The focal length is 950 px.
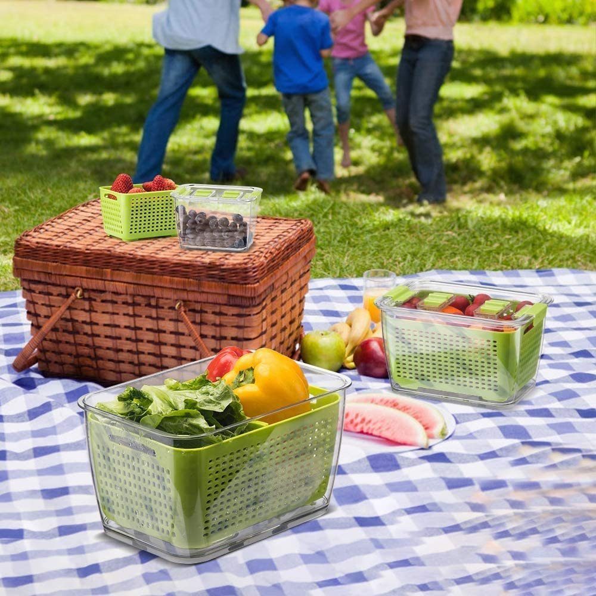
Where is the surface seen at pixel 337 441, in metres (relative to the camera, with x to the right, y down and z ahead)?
(0.10, 0.36, 2.38)

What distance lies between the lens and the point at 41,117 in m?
9.08

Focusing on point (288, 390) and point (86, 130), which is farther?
point (86, 130)

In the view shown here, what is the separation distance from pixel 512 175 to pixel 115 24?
768cm

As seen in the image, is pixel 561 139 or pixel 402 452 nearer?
pixel 402 452

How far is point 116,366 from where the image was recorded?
3.28 metres

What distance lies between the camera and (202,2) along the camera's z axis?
614 centimetres

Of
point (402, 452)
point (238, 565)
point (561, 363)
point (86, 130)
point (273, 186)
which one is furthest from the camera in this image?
point (86, 130)

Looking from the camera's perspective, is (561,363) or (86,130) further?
(86,130)

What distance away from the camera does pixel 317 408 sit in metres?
2.30

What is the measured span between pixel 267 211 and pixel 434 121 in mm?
3103

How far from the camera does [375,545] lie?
2.33 metres

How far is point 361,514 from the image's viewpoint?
2.46m

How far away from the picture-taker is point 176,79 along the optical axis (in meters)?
6.27

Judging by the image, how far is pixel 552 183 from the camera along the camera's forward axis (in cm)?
707

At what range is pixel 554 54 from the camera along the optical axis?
10977 mm

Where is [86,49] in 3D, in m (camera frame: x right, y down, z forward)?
(-2.48, -2.91, 11.18)

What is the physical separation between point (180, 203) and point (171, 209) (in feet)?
0.55

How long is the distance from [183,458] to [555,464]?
1.18m

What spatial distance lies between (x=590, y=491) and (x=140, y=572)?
1.23 metres

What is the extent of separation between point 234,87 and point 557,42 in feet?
22.8

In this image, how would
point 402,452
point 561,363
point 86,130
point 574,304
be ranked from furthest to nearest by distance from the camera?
1. point 86,130
2. point 574,304
3. point 561,363
4. point 402,452

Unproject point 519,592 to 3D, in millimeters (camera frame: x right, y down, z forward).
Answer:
(499, 664, 2152)
